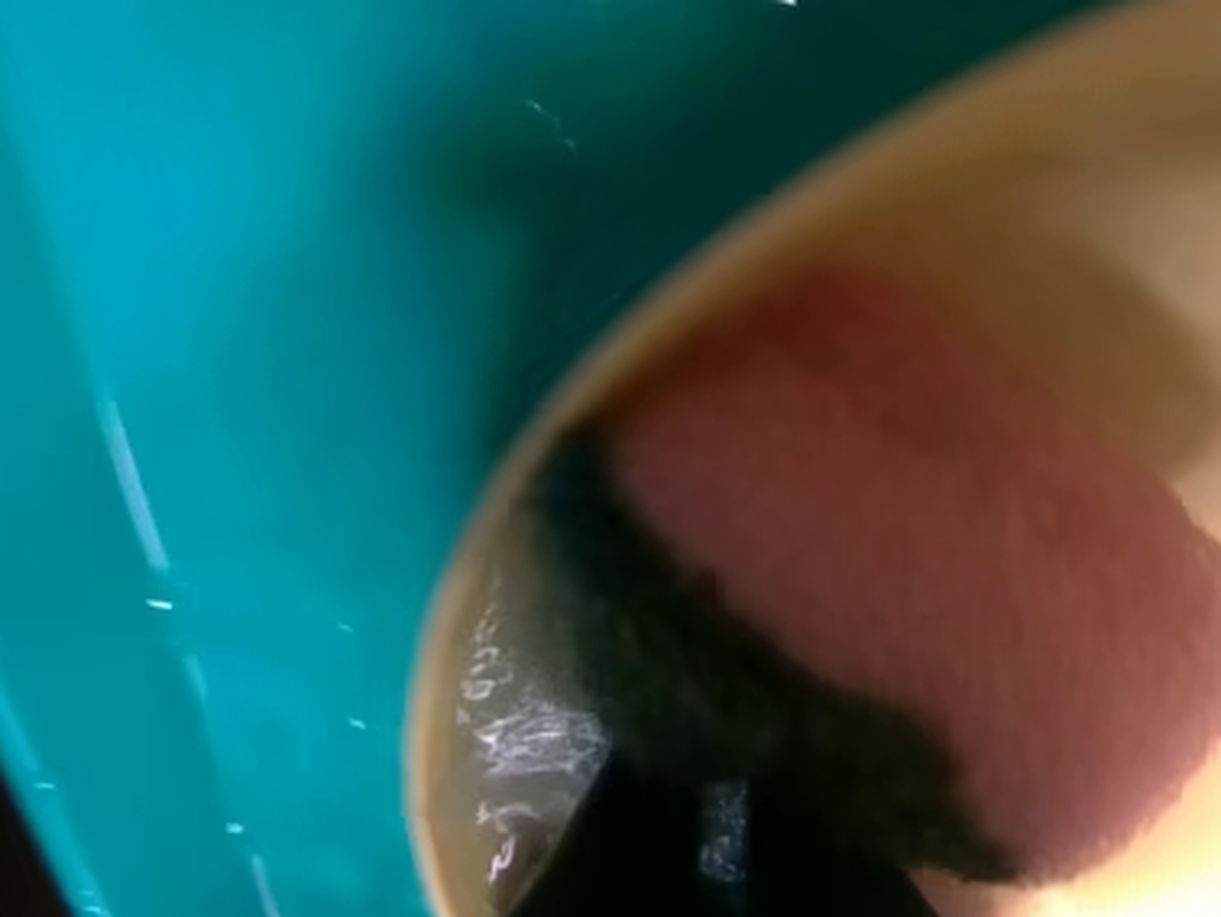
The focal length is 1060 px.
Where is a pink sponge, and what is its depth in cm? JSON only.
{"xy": [905, 510], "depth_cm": 7.4}
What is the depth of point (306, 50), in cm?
7.3
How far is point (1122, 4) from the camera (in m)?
0.064
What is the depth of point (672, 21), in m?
0.069
